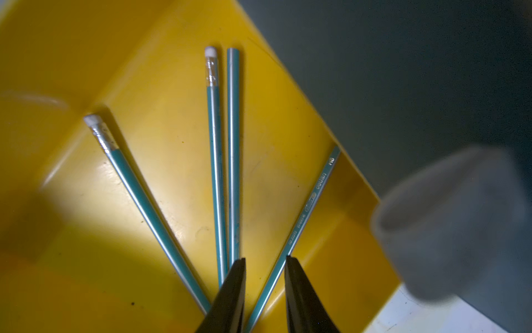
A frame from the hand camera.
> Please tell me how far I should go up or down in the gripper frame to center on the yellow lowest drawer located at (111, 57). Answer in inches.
3.6 in up.
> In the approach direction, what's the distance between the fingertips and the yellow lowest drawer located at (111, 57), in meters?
0.043 m.
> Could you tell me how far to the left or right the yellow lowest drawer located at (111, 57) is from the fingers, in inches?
3.1 in left.
